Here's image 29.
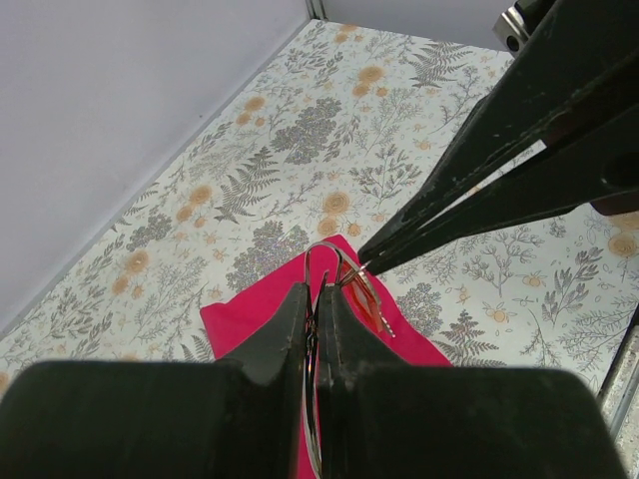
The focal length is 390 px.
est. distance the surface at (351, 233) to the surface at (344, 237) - 0.011m
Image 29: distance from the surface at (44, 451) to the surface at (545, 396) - 0.040m
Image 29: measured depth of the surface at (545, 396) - 0.032m
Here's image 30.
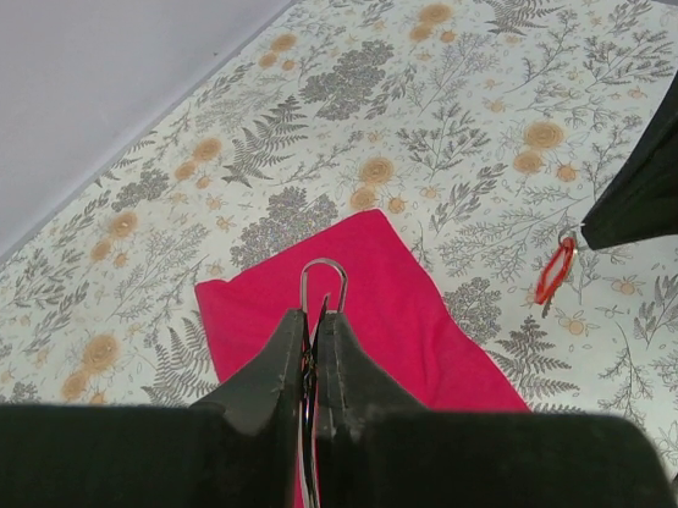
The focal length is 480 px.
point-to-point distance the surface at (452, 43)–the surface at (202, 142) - 0.354m
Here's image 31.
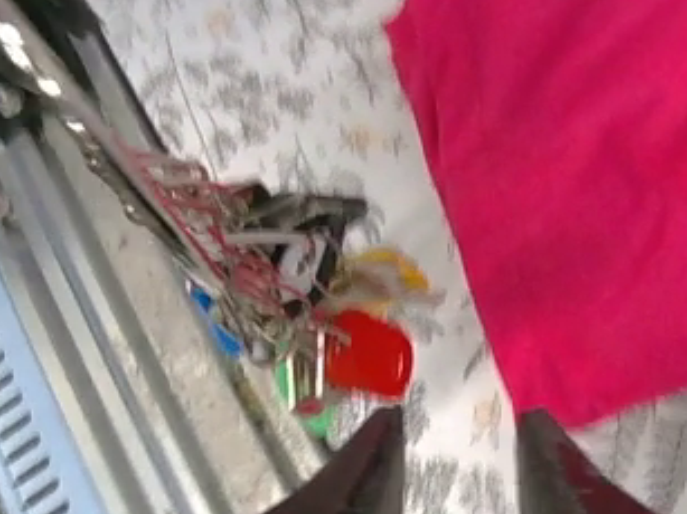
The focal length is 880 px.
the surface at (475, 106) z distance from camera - 0.333m
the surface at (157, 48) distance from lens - 0.426m
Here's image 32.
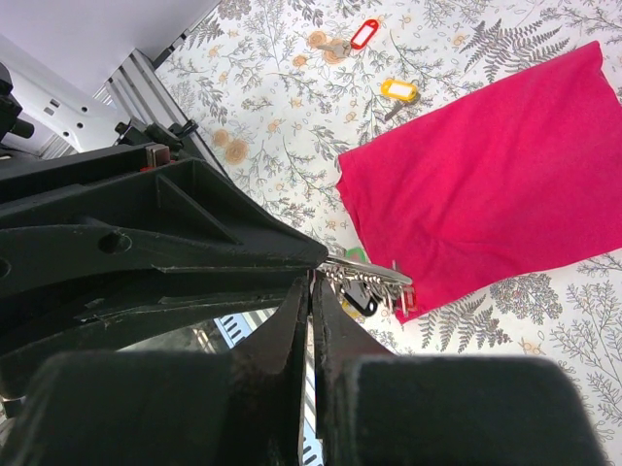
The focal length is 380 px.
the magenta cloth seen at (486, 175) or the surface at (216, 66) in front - the magenta cloth seen at (486, 175)
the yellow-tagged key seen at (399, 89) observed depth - 0.484m
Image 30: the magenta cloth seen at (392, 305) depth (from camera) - 0.436m
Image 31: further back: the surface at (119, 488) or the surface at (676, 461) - the surface at (119, 488)
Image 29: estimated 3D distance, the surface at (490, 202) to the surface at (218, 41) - 0.758m
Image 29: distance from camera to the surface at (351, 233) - 0.530m
